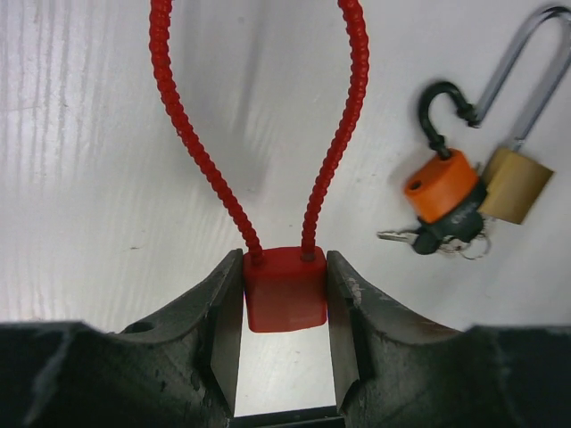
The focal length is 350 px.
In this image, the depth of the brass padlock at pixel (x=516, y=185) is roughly 9.3 inches.
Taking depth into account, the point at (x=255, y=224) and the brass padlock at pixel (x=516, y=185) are 7.1 inches apart.
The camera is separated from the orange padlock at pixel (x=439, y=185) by 8.1 inches.
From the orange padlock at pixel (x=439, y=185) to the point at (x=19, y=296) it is 9.2 inches.
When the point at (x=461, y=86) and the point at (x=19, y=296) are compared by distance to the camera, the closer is the point at (x=19, y=296).
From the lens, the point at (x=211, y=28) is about 5.8 inches away.
